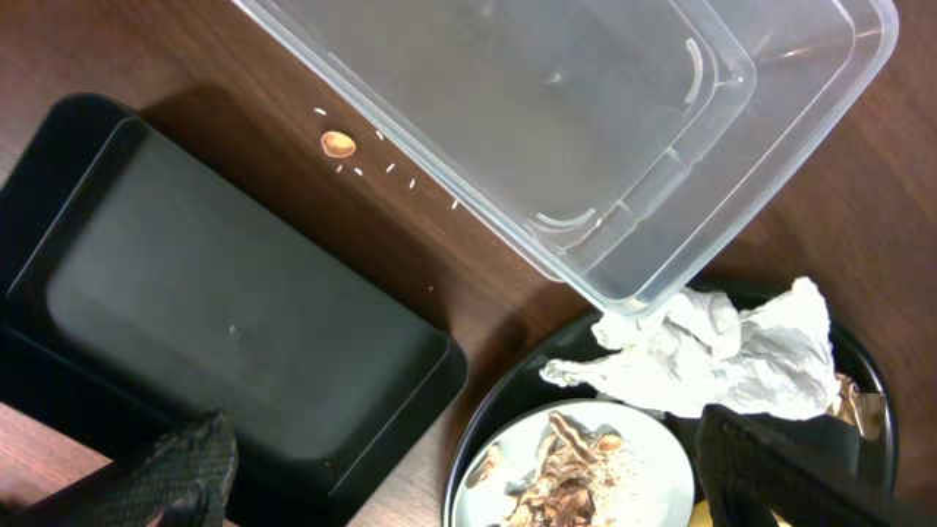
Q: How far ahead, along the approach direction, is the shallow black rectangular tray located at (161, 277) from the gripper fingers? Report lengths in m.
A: 0.199 meters forward.
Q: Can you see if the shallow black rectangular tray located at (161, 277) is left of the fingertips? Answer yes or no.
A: yes
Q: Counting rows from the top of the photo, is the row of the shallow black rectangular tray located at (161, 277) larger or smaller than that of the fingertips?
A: Smaller.
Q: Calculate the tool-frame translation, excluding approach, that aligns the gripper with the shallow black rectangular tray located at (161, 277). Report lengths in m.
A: 0.200 meters left, then 0.070 meters down.
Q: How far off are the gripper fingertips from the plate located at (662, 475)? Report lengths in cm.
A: Roughly 33.2 centimeters.
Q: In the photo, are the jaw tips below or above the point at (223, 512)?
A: Above.
